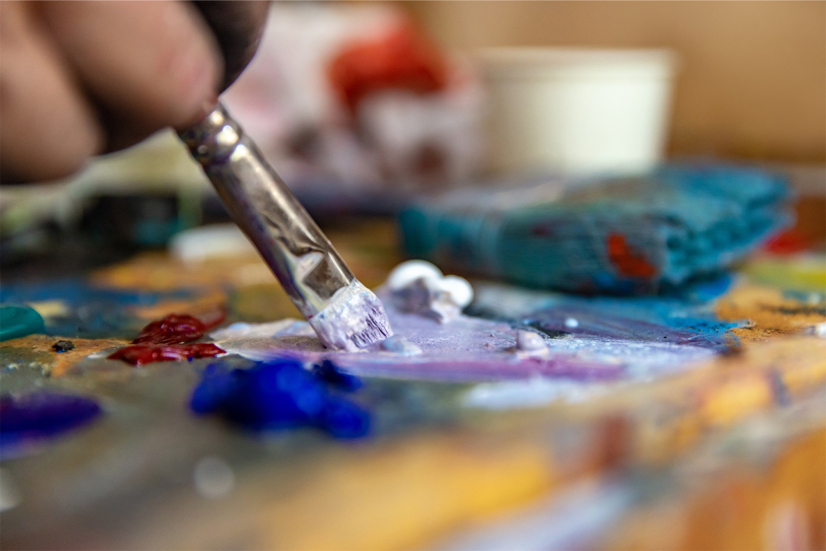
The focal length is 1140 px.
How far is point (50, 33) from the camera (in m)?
0.219
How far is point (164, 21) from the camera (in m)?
0.218
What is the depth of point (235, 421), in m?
0.188
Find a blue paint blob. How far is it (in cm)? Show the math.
Location: (280, 398)
Edges: (196, 386), (368, 413)
Size in the image = √((368 − 196)² + (413 − 386)²) = 174 px
Actual size ≈ 2.9 cm
Depth = focal length × actual size / size in the image = 1140 × 2.9 / 174 = 19.0 cm
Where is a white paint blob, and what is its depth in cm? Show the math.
Location: (429, 290)
Edges: (387, 278), (469, 303)
Size in the image = √((469 − 387)² + (303 − 278)²) = 86 px
Actual size ≈ 2.0 cm
Depth = focal length × actual size / size in the image = 1140 × 2.0 / 86 = 26.5 cm
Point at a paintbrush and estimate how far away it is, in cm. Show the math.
Location: (286, 237)
Edges: (201, 121), (368, 343)
Size in the image = √((368 − 201)² + (343 − 121)²) = 278 px
Actual size ≈ 5.6 cm
Depth = focal length × actual size / size in the image = 1140 × 5.6 / 278 = 23.0 cm
